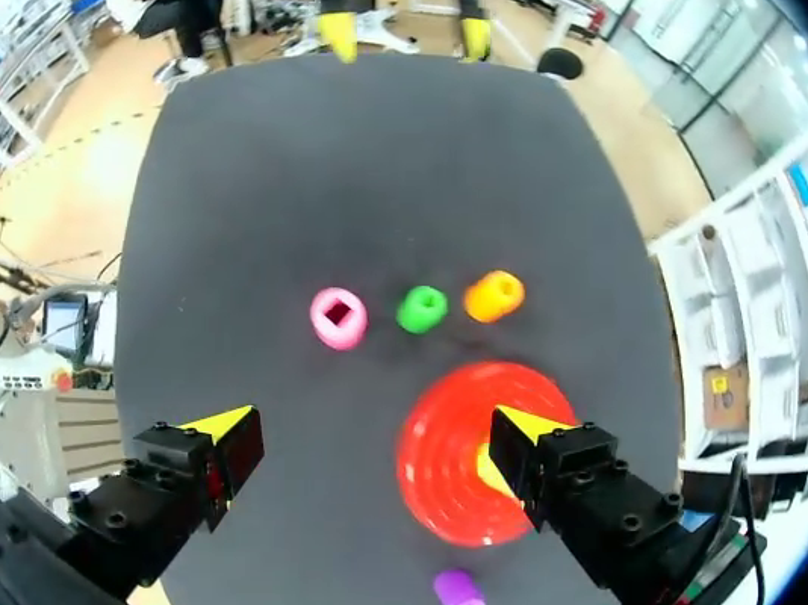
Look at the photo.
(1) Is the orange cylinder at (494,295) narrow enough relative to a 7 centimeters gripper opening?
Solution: yes
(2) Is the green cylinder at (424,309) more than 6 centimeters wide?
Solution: no
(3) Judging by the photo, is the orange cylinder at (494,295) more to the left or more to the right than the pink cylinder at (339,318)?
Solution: right
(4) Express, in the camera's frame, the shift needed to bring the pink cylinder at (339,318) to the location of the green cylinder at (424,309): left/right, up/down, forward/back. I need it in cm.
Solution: 6.1 right, 0.7 up and 0.5 back
